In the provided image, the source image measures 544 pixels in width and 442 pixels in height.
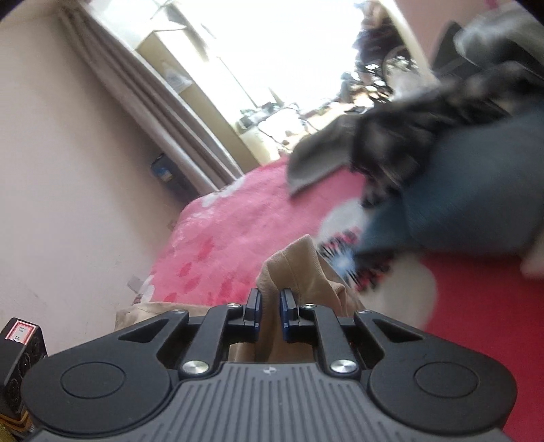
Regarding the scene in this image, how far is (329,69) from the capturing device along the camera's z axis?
6.699 ft

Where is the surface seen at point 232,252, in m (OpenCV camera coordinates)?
(-0.080, 0.037, 0.520)

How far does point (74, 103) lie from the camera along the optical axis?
3.992 feet

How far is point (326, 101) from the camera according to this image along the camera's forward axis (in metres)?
2.262

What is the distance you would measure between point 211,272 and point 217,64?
2498 millimetres

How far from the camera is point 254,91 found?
231.8 cm

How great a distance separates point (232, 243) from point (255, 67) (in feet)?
7.732

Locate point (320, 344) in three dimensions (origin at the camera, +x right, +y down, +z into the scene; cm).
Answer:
(1.4, 3.2, 6.9)

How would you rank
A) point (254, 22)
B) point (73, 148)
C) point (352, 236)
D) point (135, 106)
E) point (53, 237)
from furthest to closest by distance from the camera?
1. point (254, 22)
2. point (135, 106)
3. point (73, 148)
4. point (53, 237)
5. point (352, 236)

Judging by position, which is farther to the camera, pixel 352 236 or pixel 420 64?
pixel 420 64

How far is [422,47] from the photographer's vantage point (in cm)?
92.2

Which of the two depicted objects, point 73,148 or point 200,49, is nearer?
point 73,148

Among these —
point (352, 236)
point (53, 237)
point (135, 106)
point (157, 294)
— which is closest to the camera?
point (352, 236)

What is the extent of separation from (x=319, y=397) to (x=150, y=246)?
168.9 cm

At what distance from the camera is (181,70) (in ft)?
5.595

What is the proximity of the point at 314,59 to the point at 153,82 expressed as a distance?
1511mm

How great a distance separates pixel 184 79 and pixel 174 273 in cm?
183.7

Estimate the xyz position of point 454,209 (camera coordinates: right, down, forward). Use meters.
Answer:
(0.155, -0.021, 0.175)

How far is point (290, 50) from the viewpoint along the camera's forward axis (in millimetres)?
2020

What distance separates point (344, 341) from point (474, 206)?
178 mm

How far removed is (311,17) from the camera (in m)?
1.734

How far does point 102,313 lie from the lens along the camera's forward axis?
3.692ft

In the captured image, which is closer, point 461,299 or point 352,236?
point 461,299
